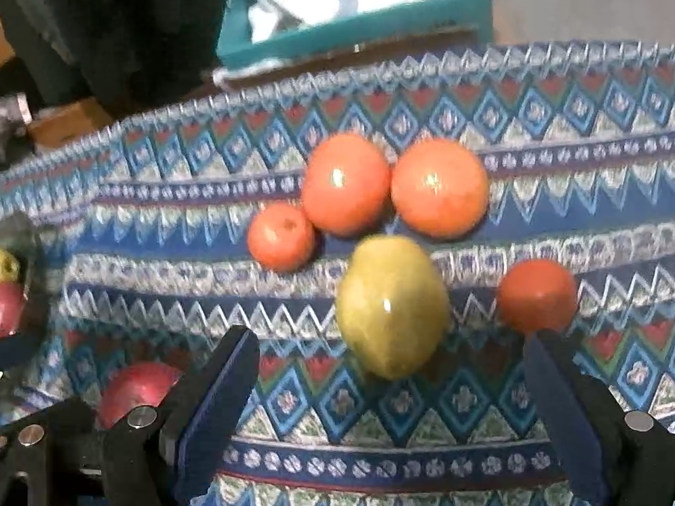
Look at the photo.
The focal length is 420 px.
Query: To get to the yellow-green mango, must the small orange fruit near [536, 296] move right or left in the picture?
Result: left
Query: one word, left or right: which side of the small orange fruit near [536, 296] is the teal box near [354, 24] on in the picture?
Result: left
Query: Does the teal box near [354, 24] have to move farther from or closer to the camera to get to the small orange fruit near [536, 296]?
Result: closer
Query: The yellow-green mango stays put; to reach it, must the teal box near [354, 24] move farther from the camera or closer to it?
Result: closer
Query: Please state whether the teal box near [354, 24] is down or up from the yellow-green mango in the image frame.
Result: up
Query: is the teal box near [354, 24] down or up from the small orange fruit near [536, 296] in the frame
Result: up
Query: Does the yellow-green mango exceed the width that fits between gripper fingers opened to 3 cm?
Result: yes
